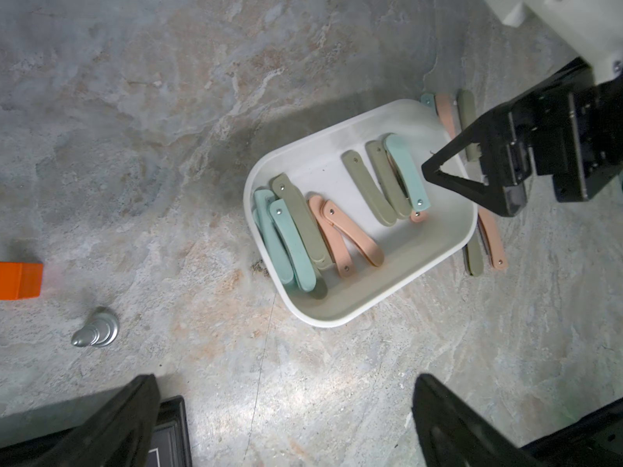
### Measure the sideways offset of the white storage box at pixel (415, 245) from the jaws. A rough figure will do.
right: 17 cm

### Measure the sideways offset of the orange block from the jaws. A rough figure will do.
left: 22 cm

